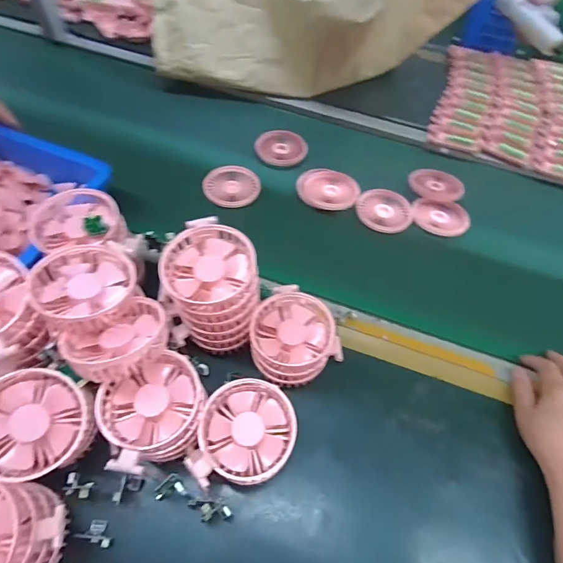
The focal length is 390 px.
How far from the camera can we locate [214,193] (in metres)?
0.64

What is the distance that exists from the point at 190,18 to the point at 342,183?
1.563 ft

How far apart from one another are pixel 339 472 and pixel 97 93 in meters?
0.70

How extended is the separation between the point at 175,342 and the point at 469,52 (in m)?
1.00

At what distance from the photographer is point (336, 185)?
63.8 centimetres

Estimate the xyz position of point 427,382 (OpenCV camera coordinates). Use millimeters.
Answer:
(179, 124, 476)

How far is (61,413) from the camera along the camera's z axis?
37.1 cm

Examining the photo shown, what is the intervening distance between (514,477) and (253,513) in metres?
0.28

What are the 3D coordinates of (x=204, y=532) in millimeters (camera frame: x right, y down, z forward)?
(-78, 255, 396)

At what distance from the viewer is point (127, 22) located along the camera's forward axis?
925 mm

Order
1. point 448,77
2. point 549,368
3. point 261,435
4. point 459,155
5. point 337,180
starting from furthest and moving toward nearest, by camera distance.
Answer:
point 448,77 → point 459,155 → point 337,180 → point 549,368 → point 261,435

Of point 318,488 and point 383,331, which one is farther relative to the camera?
point 383,331

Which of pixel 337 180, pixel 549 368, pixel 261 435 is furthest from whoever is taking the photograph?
pixel 337 180

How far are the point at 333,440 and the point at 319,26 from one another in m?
0.70

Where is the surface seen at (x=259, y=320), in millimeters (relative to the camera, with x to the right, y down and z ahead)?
(-25, 44, 444)

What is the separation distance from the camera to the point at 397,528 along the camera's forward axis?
0.40 metres

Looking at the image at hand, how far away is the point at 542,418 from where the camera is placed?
1.377 ft

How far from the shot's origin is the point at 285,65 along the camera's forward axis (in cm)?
80.1

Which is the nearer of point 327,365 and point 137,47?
point 327,365

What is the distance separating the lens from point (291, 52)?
783 millimetres

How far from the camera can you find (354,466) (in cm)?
42.0

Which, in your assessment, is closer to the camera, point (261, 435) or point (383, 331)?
point (261, 435)

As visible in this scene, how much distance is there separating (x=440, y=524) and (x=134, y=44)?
105.0 centimetres
